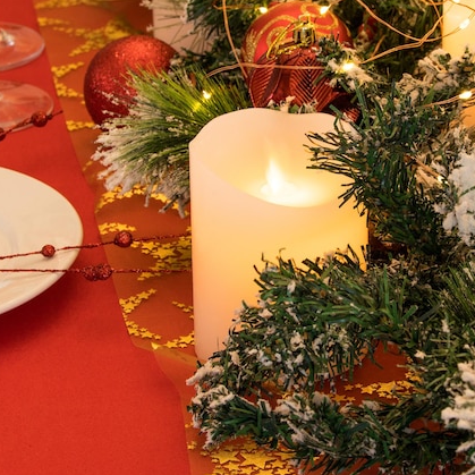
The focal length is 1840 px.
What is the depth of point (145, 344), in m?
0.951
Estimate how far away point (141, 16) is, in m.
1.358
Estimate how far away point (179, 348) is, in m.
0.947
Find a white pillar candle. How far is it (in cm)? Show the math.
Location: (257, 211)
Endpoints: (201, 358), (296, 116)
Apparent size = sqrt((296 - 201)^2 + (358 - 116)^2) = 260 px
Actual size: about 12.8 cm
Distance = focal length * actual size / apparent size = 1840 * 12.8 / 260 = 90.6 cm
